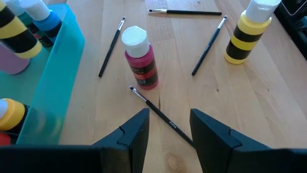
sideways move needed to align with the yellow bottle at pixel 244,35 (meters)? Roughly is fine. 0.10 meters to the right.
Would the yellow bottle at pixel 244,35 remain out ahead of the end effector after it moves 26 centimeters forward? No.
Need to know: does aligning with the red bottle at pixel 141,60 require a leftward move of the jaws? Yes.
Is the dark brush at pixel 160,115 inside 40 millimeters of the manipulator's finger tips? No.
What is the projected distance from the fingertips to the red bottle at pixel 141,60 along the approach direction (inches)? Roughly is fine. 3 inches.
